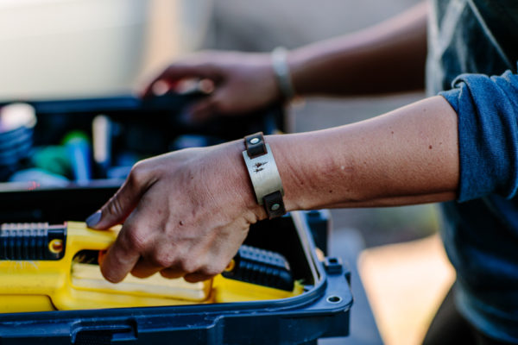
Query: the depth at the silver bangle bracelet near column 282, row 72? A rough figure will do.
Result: approx. 89 cm
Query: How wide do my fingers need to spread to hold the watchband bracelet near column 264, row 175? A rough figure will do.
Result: approx. 2 cm
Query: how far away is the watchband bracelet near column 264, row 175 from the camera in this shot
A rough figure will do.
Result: approx. 54 cm
